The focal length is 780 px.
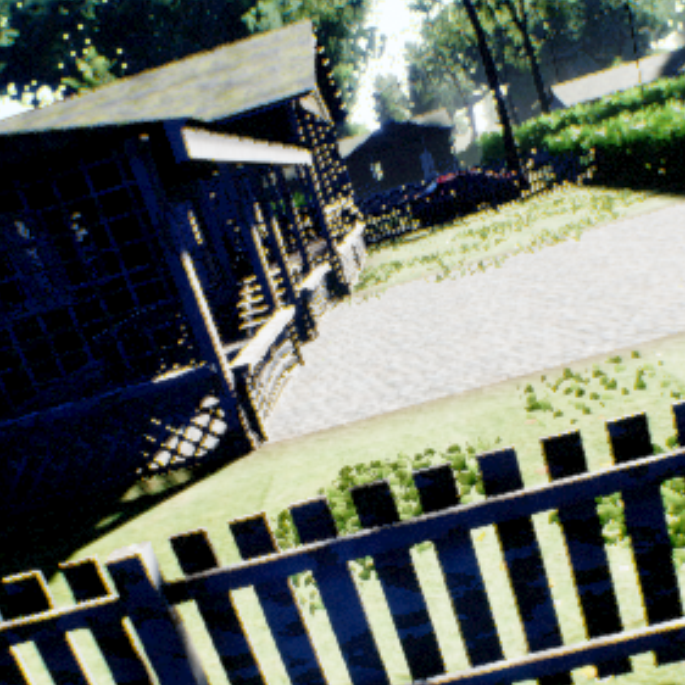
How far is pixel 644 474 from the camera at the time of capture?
310 centimetres

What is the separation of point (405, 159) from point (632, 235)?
215 feet

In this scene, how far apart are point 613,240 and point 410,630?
13.8 m

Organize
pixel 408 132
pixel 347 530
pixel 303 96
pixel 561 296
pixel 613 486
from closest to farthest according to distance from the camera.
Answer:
1. pixel 613 486
2. pixel 347 530
3. pixel 561 296
4. pixel 303 96
5. pixel 408 132

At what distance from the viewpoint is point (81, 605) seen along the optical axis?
3.44 metres

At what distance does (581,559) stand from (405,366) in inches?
294

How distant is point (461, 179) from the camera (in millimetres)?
32167

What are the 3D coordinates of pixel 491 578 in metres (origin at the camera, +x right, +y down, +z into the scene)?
(0.94, 1.49, 4.66)

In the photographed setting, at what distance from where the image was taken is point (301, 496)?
23.3 feet

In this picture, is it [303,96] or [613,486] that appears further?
[303,96]

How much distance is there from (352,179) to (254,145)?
69978mm

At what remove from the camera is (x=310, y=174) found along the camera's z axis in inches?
716

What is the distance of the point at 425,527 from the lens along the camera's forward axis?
323 centimetres

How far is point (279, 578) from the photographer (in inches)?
131

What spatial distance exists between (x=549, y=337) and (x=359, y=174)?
2835 inches

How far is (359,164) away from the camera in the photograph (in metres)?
79.9

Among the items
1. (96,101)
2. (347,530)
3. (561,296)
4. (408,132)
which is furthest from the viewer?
(408,132)

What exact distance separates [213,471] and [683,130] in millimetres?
16896

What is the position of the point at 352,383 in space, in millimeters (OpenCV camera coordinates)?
(173, 617, 10667)

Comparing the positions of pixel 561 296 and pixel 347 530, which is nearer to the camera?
pixel 347 530

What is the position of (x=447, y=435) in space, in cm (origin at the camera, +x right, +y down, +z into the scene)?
(105, 93, 749)

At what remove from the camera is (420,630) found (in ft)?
11.1

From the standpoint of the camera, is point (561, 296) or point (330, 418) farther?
point (561, 296)
